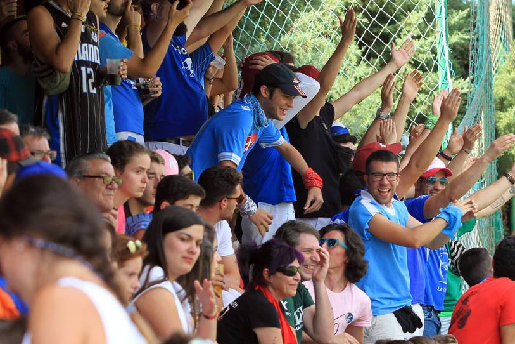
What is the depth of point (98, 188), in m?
8.312
